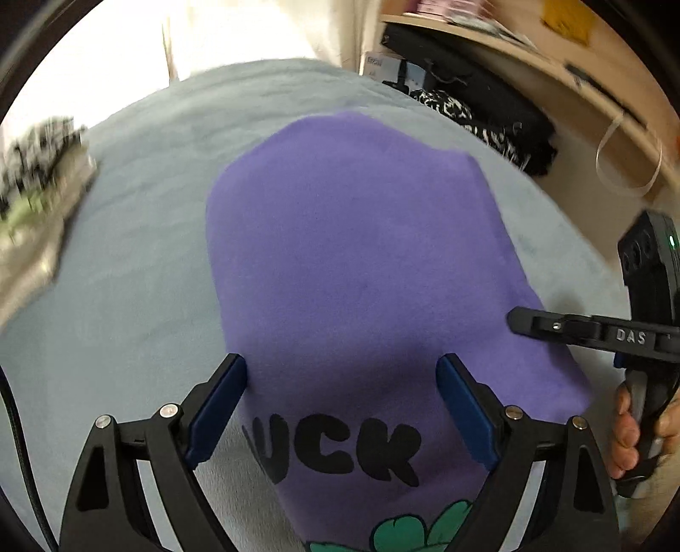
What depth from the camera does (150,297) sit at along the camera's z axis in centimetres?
16.7

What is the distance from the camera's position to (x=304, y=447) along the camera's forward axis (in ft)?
0.361

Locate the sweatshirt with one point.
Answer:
[353,255]

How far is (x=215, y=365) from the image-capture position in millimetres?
148

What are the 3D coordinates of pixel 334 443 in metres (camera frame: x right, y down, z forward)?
(-0.002, 0.075, 0.111)

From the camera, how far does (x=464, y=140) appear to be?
384 mm

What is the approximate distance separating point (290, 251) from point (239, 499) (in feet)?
0.499

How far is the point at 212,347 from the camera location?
15.5cm

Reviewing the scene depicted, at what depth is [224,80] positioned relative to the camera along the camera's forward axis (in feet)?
1.587

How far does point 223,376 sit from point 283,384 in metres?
0.031

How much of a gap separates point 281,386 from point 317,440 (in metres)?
0.032

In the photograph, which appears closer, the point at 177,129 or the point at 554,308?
the point at 554,308

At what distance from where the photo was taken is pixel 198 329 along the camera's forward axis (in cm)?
16.0

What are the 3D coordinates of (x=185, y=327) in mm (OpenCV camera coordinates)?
(-107, 27, 159)

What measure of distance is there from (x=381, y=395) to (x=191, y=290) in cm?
15.0

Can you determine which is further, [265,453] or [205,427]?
[265,453]

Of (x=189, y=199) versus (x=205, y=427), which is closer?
(x=205, y=427)

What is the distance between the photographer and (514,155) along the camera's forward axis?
0.572 metres

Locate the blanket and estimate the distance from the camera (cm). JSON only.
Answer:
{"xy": [128, 276], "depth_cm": 17.3}
